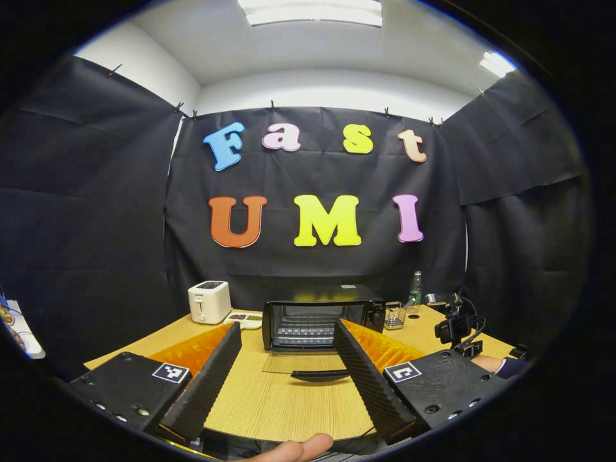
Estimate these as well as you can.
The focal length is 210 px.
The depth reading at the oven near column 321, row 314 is 65.5 cm.
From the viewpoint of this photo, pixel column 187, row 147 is 98.6 cm away.
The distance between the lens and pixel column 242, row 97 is 120.2 cm.
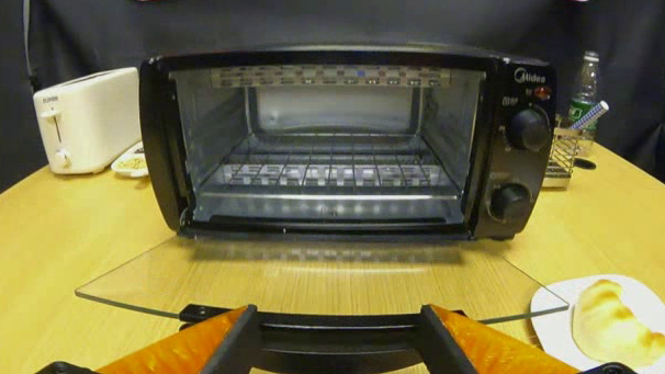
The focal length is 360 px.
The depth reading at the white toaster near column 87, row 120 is 40.7 cm.
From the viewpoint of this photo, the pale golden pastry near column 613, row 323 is 15.8 cm away.
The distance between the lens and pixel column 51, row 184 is 41.0 cm.
